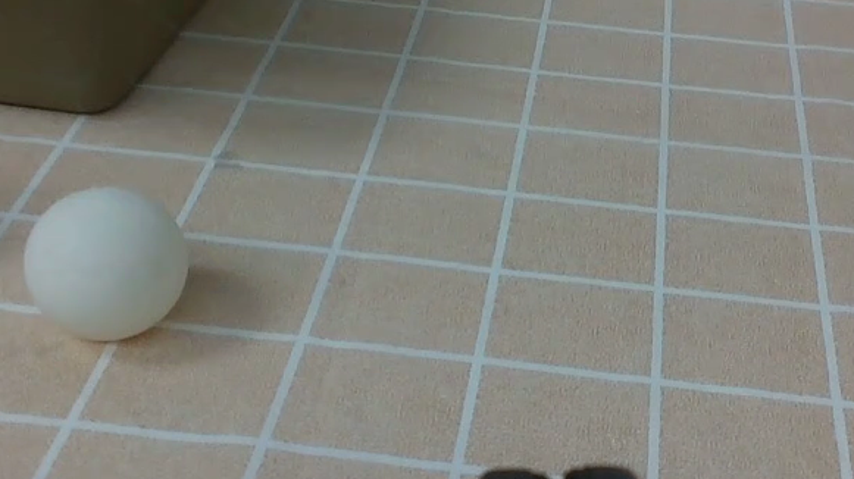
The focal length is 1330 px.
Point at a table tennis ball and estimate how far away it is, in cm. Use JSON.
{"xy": [108, 250], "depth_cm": 33.0}
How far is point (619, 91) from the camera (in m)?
0.47
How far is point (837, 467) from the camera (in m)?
0.33
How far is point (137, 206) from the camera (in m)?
0.34
